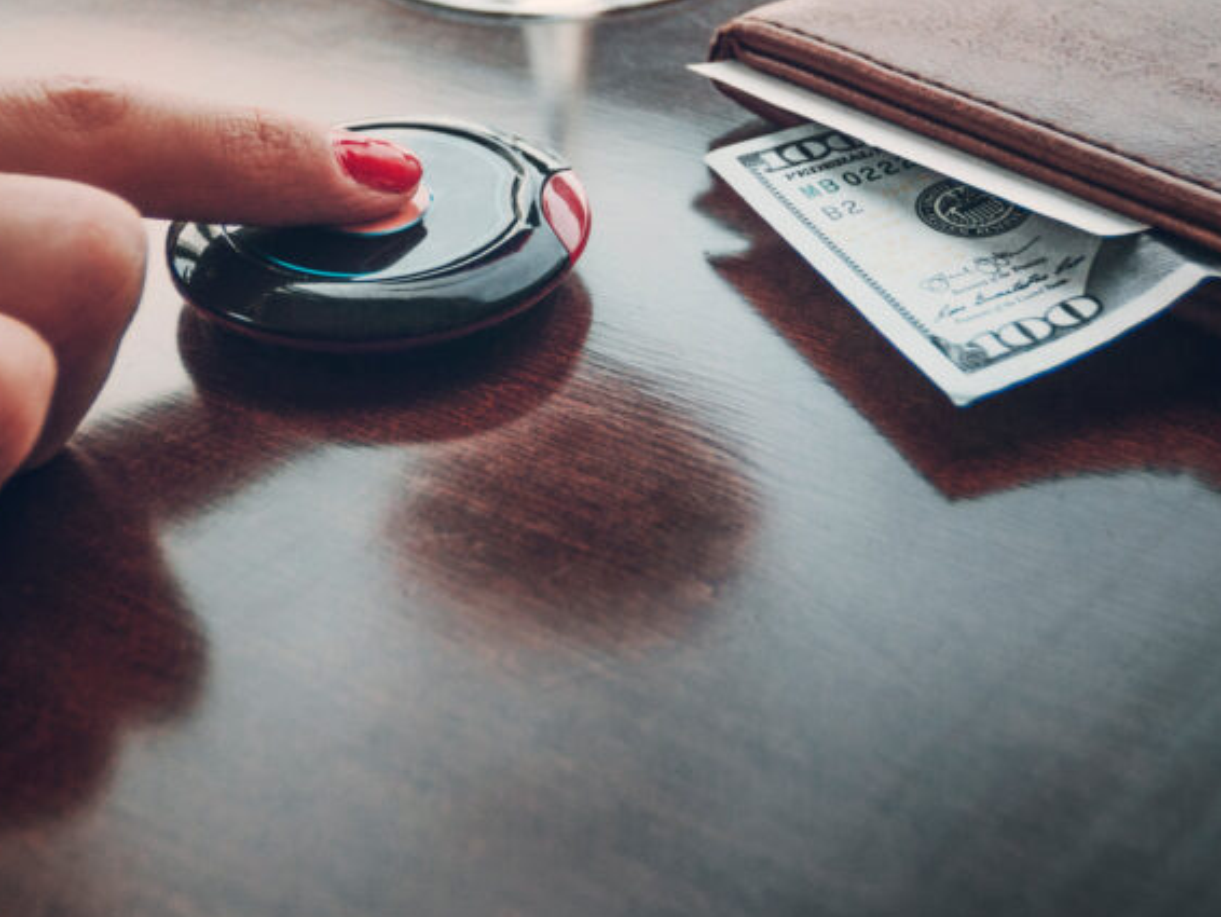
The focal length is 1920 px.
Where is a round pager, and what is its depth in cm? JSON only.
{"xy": [398, 264], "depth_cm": 23.5}
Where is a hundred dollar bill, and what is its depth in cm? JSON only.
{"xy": [954, 259], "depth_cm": 23.7}
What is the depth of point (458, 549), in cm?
20.8
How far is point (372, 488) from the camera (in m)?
0.216
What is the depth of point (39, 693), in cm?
19.5
